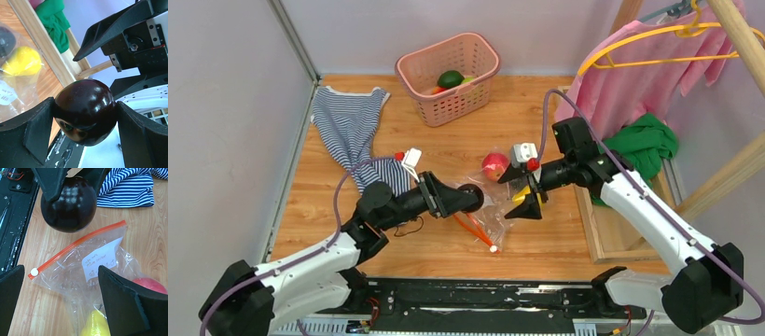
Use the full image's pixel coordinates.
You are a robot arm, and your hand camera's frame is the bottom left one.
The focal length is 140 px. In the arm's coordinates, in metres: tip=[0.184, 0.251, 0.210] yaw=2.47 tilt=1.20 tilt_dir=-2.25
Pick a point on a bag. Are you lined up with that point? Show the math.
Bag: at (95, 262)
Spot straight below the gripper: (60, 285)
Error right in the picture ≈ 0.067 m
Error up in the picture ≈ 0.036 m
Picture right, in the arm's axes = (cos(yaw), sin(yaw)) = (cos(2.47), sin(2.47)) = (-0.783, 0.622)
Picture up, in the arm's axes = (-sin(yaw), cos(yaw)) = (-0.622, -0.783)
Move = error right × picture right + error up × picture up = 0.067 × (-0.783, 0.622) + 0.036 × (-0.622, -0.783) = (-0.075, 0.013) m
New position = tip + move = (0.184, 0.251) + (-0.075, 0.013) = (0.109, 0.264) m
Length of the move = √((-0.075)² + 0.013²) = 0.076 m
Lined up (within 0.02 m)? 0.076 ≥ 0.02, so no
